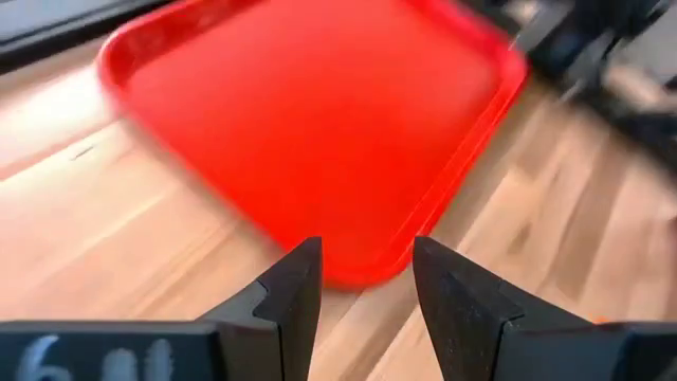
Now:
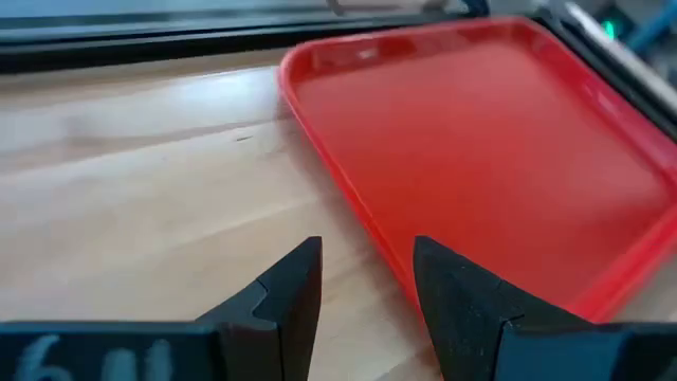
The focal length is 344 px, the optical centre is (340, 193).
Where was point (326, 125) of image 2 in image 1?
[167, 111]
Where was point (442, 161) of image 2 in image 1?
[291, 110]
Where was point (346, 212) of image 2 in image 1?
[209, 188]
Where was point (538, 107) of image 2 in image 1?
[376, 27]
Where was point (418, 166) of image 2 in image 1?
[268, 123]
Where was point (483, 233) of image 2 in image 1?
[340, 165]
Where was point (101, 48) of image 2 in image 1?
out of view
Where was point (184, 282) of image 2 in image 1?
[70, 304]
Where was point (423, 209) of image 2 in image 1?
[281, 161]
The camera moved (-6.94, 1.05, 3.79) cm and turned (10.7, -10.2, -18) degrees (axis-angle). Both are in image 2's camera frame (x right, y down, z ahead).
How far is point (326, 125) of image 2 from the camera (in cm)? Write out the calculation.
Same point in image 1: (167, 111)
Lens distortion: small
With the camera's turn undone = (167, 111) rotated by (-10.7, 10.2, 18) degrees = (262, 144)
Disparity in x = 262 − 326 = -64 px
Pixels from centre = 262 − 340 = -78 px
Depth = (focal length × move right − pixels from centre × move ahead) / disparity = (344 × (-6.94) − (-78) × 3.79) / (-64) = (-2387.36 − (-295.62)) / (-64) = -2091.74 / (-64) = 32.7 cm
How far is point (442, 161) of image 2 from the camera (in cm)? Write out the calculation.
Same point in image 1: (291, 110)
Lens distortion: small
With the camera's turn undone = (291, 110) rotated by (-10.7, 10.2, 18) degrees = (370, 174)
Disparity in x = 370 − 442 = -72 px
Pixels from centre = 370 − 340 = 30 px
Depth = (focal length × move right − pixels from centre × move ahead) / disparity = (344 × (-6.94) − 30 × 3.79) / (-72) = (-2387.36 − 113.7) / (-72) = -2501.06 / (-72) = 34.7 cm
